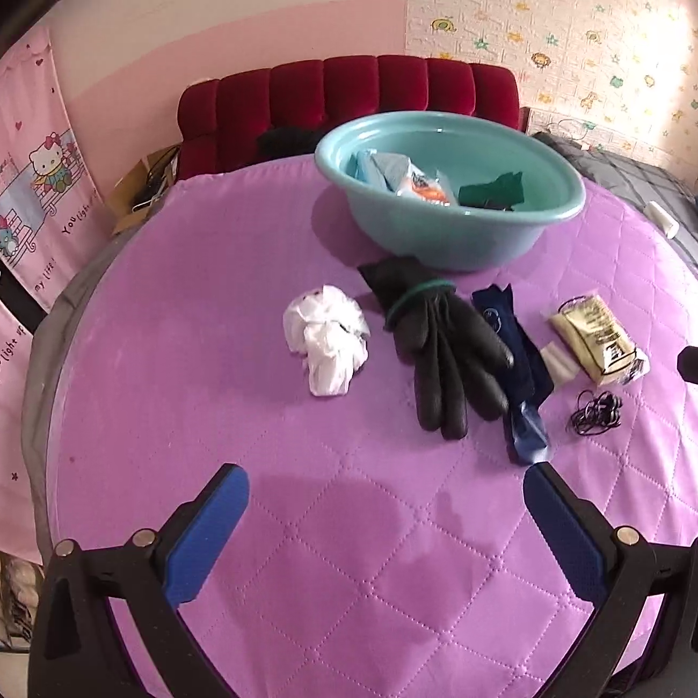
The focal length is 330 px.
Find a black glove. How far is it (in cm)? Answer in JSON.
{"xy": [443, 349], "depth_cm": 23.0}
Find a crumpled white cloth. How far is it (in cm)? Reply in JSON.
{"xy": [328, 339], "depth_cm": 21.4}
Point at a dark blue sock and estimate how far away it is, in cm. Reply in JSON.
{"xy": [518, 387], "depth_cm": 22.2}
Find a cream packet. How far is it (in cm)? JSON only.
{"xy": [599, 333], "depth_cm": 25.0}
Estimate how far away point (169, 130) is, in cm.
85.5
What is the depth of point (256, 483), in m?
0.20
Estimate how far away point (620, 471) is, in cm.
20.3
